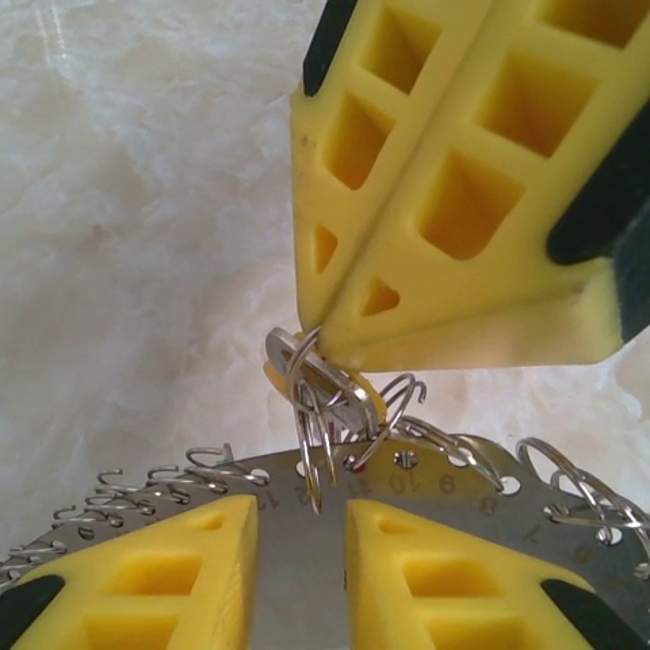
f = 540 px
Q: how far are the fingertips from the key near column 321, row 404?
2.1 cm
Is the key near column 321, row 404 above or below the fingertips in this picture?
above
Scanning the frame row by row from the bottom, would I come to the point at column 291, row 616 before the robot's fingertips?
yes
